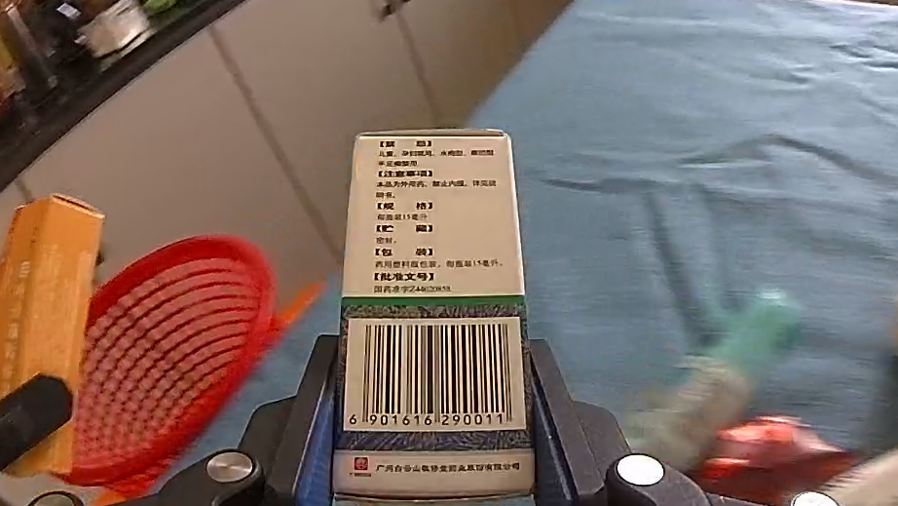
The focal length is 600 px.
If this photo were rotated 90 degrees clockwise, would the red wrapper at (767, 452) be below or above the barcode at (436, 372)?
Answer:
below
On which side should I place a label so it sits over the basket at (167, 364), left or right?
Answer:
left
